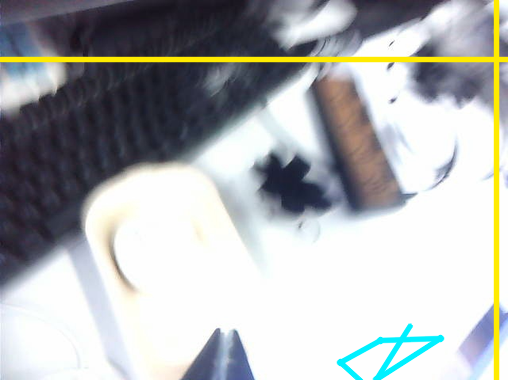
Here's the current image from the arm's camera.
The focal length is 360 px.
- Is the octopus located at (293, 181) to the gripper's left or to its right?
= right
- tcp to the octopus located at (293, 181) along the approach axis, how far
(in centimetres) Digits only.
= 32.3
